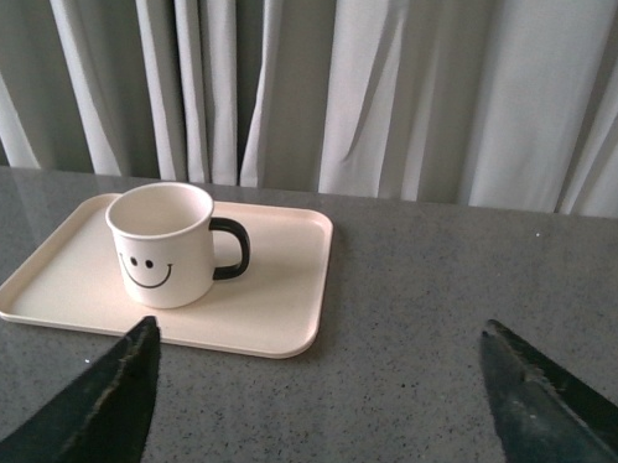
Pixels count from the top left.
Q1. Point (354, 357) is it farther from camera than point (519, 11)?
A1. Nope.

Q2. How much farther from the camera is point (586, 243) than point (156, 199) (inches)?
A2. 4.0 inches.

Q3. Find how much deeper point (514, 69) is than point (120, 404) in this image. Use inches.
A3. 17.4 inches.

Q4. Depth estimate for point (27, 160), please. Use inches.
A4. 27.0 inches.

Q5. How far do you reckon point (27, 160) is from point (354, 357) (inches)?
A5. 22.0 inches.

